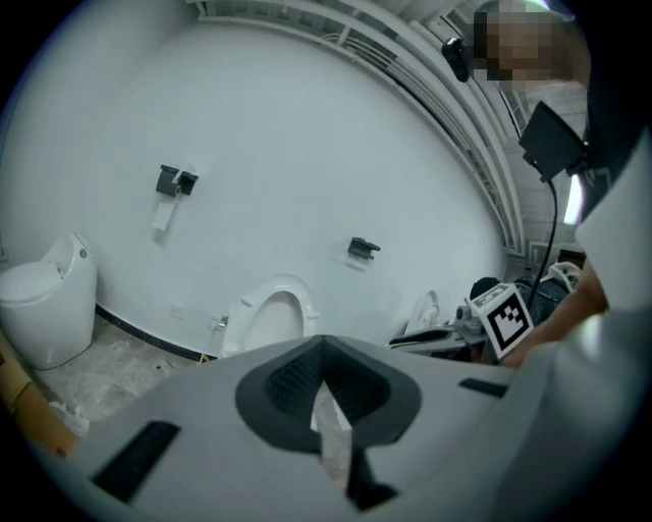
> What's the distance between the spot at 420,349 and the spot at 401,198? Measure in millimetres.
1179 mm.
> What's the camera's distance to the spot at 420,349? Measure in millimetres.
161 mm.
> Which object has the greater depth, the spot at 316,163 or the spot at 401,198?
The spot at 401,198.
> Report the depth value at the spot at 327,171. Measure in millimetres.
850 mm.
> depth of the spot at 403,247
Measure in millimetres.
1131 mm.
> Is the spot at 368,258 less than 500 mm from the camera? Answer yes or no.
No.
